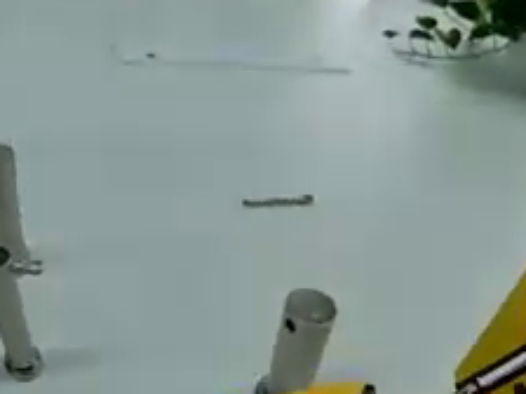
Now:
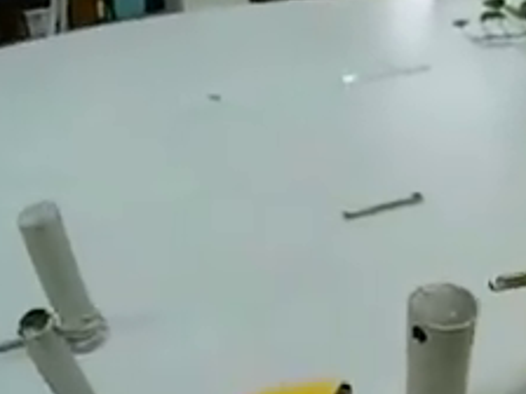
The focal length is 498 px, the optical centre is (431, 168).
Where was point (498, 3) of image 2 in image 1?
[430, 24]
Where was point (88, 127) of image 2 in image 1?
[30, 56]
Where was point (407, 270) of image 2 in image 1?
[288, 263]
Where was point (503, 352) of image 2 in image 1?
[353, 350]
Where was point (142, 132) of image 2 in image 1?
[78, 74]
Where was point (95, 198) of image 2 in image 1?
[29, 132]
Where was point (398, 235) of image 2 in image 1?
[286, 230]
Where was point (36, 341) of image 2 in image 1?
out of view
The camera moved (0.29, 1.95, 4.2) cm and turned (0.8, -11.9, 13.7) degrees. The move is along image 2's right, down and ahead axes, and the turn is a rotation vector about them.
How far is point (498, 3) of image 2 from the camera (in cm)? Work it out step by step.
In image 1: (430, 24)
Lens distortion: too large to triangulate
Depth ≈ 73.9 cm
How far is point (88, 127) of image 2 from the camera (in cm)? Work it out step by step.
In image 1: (30, 56)
Lens distortion: too large to triangulate
Depth ≈ 37.2 cm
